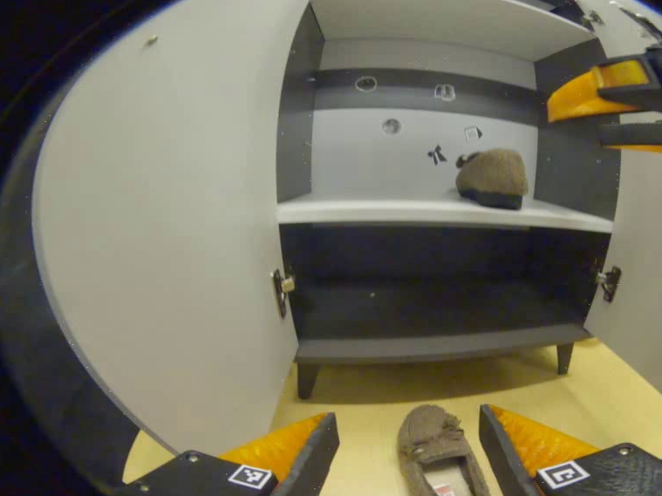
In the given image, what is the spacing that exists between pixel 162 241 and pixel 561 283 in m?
0.589

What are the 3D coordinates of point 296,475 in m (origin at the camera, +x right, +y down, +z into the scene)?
(-0.021, 0.091, 0.069)

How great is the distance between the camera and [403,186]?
1.711ft

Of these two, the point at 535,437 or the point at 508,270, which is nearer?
the point at 535,437

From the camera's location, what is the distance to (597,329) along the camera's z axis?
26.8 cm

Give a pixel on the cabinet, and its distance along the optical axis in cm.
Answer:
(444, 210), 28.1 cm

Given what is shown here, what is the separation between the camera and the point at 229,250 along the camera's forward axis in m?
0.218

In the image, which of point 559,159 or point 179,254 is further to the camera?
point 559,159

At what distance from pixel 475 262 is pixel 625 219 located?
14.16 inches

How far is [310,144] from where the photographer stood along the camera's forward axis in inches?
19.81

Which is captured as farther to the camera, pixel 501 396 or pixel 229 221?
pixel 501 396

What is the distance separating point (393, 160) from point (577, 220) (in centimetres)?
35.1

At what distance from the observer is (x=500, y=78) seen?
40.9 centimetres

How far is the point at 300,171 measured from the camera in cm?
45.5

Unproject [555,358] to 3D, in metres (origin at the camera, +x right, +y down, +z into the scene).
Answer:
(0.451, 0.258, 0.391)

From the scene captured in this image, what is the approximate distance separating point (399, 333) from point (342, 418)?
184 millimetres

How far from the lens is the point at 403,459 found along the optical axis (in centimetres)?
24.6

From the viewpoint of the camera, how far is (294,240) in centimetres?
45.5
